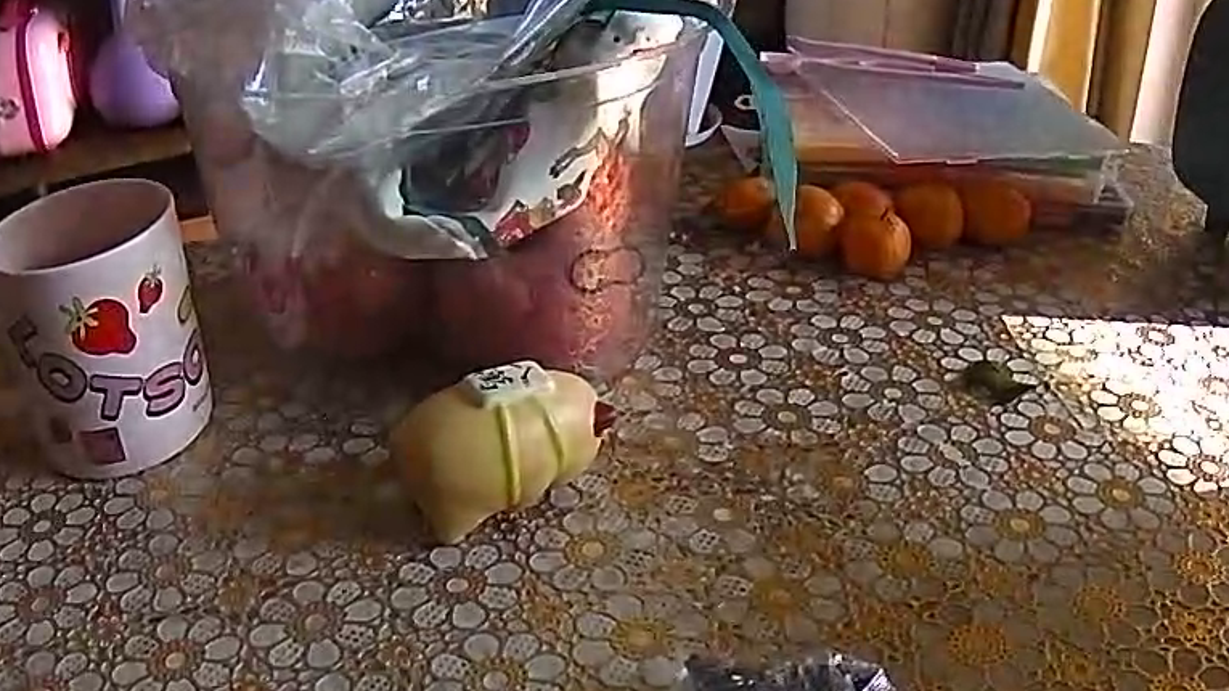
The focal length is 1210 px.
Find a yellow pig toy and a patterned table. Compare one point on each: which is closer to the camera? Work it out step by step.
Yellow pig toy: at (502, 441), depth ~ 38.9 cm
Patterned table: at (951, 513), depth ~ 43.5 cm
Compare the depths: 38.9 < 43.5
Answer: yellow pig toy
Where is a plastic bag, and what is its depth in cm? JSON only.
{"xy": [469, 175], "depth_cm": 42.4}
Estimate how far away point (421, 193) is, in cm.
42.1
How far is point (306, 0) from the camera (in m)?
0.368
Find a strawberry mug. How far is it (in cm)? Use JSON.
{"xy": [108, 336], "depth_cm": 38.5}
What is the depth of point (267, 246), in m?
0.413
